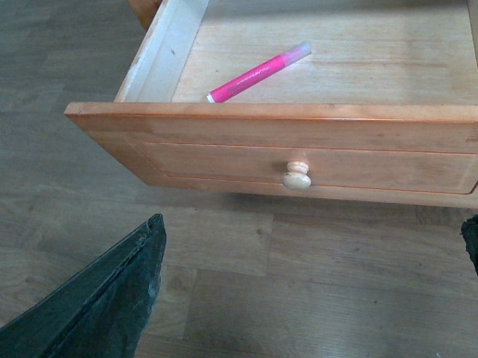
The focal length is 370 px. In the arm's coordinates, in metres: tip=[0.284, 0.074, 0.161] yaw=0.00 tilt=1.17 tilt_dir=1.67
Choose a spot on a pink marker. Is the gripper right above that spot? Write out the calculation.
Pink marker: at (258, 73)
Going straight down, the gripper lands: below the picture
Error right in the picture ≈ -0.075 m
Error up in the picture ≈ 0.267 m
Picture right, in the arm's axes = (cos(yaw), sin(yaw)) = (cos(0.00), sin(0.00)) = (1.000, 0.000)
Picture up, in the arm's axes = (-sin(yaw), cos(yaw)) = (0.000, 1.000)
Move = error right × picture right + error up × picture up = -0.075 × (1.000, 0.000) + 0.267 × (0.000, 1.000) = (-0.075, 0.267) m
Goal = tip + move = (0.284, 0.074) + (-0.075, 0.267) = (0.209, 0.341) m
Distance to move = √((-0.075)² + 0.267²) = 0.277 m
Lined up (within 0.02 m)? 0.277 ≥ 0.02, so no
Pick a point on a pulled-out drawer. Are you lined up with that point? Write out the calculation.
Pulled-out drawer: at (298, 133)
Going straight down, the gripper lands: below the picture
Error right in the picture ≈ -0.021 m
Error up in the picture ≈ 0.125 m
Picture right, in the arm's axes = (cos(yaw), sin(yaw)) = (cos(0.00), sin(0.00)) = (1.000, 0.000)
Picture up, in the arm's axes = (-sin(yaw), cos(yaw)) = (0.000, 1.000)
Move = error right × picture right + error up × picture up = -0.021 × (1.000, 0.000) + 0.125 × (0.000, 1.000) = (-0.021, 0.125) m
Goal = tip + move = (0.284, 0.074) + (-0.021, 0.125) = (0.263, 0.199) m
Distance to move = √((-0.021)² + 0.125²) = 0.127 m
Lined up (within 0.02 m)? 0.127 ≥ 0.02, so no
